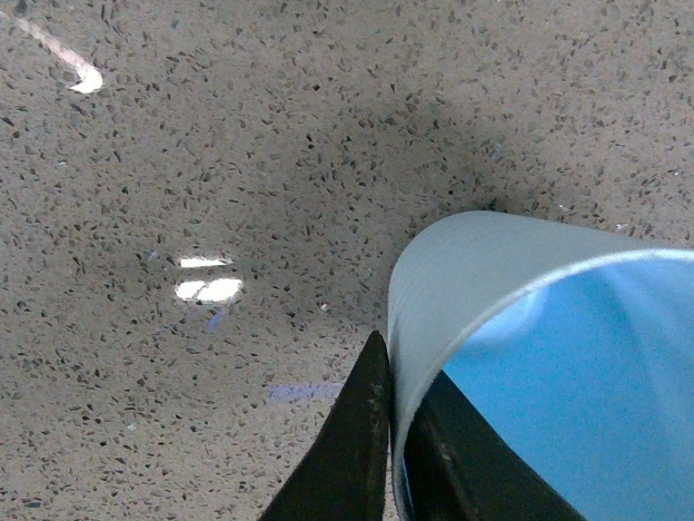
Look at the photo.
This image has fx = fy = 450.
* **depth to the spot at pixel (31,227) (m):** 0.138
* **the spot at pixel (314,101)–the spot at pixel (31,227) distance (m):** 0.098
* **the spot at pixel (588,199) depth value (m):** 0.160
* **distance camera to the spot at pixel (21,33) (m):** 0.128
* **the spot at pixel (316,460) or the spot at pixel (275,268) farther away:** spot at pixel (275,268)
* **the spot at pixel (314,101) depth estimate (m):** 0.143
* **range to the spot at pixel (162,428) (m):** 0.159
